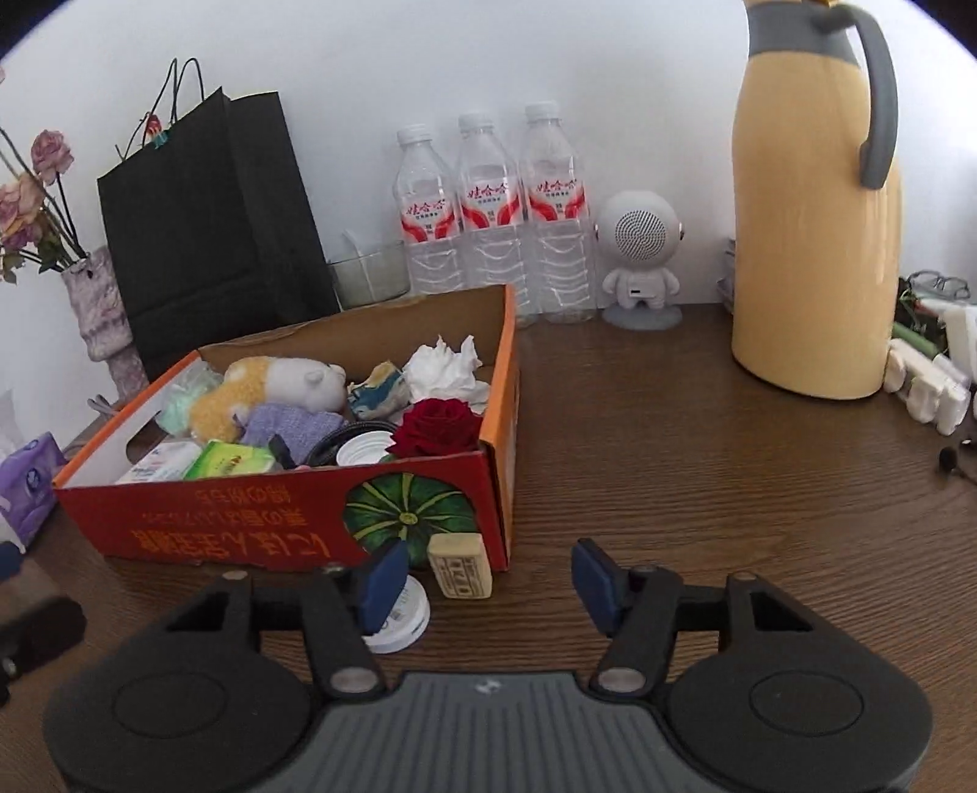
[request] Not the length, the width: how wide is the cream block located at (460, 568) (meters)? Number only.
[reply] 0.025
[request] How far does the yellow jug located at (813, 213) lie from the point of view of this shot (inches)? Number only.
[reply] 8.2
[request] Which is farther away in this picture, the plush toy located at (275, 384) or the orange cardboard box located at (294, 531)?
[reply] plush toy
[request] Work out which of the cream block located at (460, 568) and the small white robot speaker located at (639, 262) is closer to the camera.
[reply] cream block
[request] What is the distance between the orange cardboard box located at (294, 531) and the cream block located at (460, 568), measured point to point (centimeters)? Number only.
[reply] 8.2
